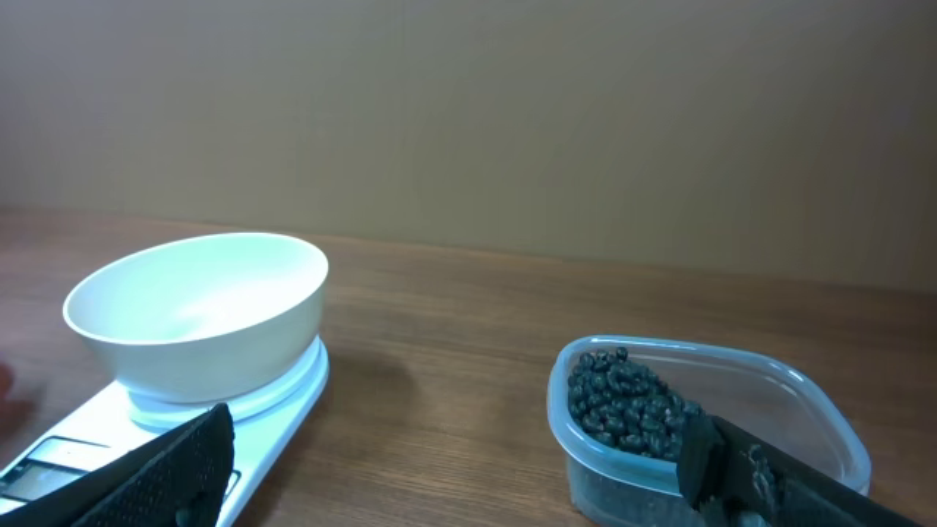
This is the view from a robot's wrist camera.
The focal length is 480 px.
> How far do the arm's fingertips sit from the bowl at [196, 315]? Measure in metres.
Approx. 0.371 metres
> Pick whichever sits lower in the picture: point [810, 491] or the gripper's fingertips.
Point [810, 491]
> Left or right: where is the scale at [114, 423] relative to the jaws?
Left
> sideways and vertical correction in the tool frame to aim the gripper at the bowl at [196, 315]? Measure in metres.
Left by 0.224 metres / down by 0.132 metres
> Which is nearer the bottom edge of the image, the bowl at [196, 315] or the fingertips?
The fingertips
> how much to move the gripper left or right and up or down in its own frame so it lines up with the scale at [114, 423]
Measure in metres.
Left by 0.233 metres / down by 0.156 metres
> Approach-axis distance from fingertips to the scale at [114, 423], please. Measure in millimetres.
Approx. 166 millimetres
